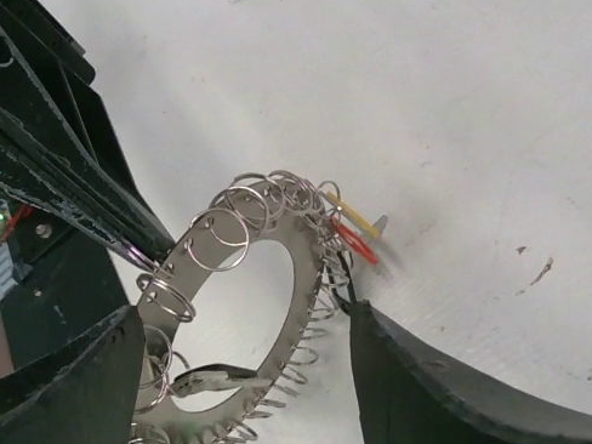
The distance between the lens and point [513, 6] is 35.0cm.
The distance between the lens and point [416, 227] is 32.0cm.
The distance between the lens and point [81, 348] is 10.2cm.
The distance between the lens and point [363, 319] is 12.9cm.
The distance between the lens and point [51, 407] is 7.5cm.
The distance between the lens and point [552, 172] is 30.0cm.
